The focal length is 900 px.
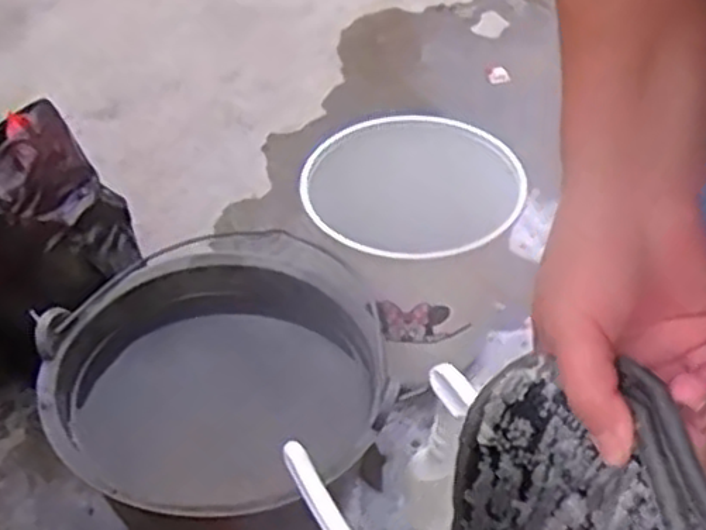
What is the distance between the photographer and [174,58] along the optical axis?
1.645m

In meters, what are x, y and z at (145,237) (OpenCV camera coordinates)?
(-0.292, -0.039, 1.277)

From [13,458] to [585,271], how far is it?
85.9 cm

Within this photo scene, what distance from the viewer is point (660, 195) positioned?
1.173ft

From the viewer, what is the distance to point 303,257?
2.999 ft

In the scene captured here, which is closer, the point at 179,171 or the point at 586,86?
the point at 586,86

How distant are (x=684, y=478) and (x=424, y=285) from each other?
0.635 meters

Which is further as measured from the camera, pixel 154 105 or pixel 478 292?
pixel 154 105

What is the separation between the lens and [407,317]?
98.1 cm

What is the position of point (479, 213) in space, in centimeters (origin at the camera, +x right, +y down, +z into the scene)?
(13.2, -5.4, 92.9)

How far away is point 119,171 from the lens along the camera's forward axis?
1.439 meters

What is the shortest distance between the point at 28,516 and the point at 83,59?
3.007 feet

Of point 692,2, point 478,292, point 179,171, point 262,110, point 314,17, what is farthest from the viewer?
point 314,17

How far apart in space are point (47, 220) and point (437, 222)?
0.422 m

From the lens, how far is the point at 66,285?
1.034 metres

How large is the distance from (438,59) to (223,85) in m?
0.383

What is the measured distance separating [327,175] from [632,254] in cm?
65.7

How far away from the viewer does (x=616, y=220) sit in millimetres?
354

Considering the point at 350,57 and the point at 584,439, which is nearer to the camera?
the point at 584,439

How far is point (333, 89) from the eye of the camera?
5.031ft

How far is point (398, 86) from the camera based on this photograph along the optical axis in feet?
5.129

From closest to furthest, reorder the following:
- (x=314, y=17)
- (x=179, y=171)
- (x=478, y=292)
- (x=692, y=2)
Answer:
1. (x=692, y=2)
2. (x=478, y=292)
3. (x=179, y=171)
4. (x=314, y=17)

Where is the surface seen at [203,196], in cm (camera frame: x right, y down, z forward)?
(-22.3, -10.2, 134.7)
